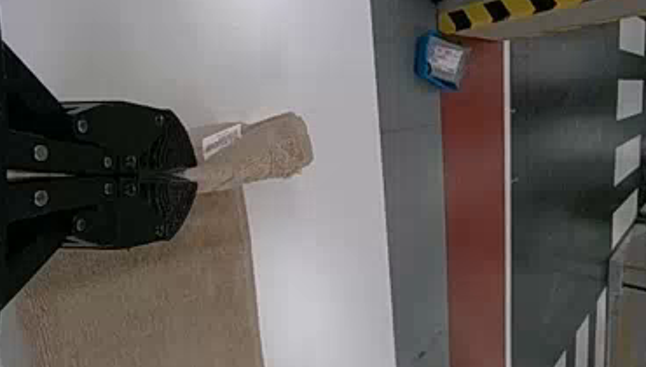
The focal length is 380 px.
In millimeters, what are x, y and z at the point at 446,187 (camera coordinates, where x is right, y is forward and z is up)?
(740, 2274, -25)

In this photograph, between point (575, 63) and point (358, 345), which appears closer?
point (358, 345)

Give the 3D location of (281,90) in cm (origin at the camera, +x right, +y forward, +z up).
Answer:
(-4.0, 36.6, 9.1)

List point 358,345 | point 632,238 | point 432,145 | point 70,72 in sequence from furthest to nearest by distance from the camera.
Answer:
point 632,238
point 432,145
point 358,345
point 70,72

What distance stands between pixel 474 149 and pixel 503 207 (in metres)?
0.679

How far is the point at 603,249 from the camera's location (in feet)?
16.813

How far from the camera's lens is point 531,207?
3.246m

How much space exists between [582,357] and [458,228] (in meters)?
3.727

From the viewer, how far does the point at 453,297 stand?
2.434 metres

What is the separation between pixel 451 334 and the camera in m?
2.449

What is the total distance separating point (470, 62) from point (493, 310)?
1833mm

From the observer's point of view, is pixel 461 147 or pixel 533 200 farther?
pixel 533 200

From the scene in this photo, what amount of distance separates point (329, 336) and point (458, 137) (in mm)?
2109

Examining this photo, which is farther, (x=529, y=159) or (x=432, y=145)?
(x=529, y=159)

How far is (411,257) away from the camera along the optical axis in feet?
6.870

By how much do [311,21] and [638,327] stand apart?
8876 millimetres

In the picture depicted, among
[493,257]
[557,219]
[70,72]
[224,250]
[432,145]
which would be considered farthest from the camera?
[557,219]

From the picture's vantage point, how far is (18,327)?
0.813 ft

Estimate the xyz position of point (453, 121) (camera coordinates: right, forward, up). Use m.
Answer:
(0.782, 2.265, 0.374)

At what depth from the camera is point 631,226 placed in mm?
6440

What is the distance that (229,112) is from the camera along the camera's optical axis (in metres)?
0.332

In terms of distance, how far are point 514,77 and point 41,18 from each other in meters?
3.116

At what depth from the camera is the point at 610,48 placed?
15.397 feet
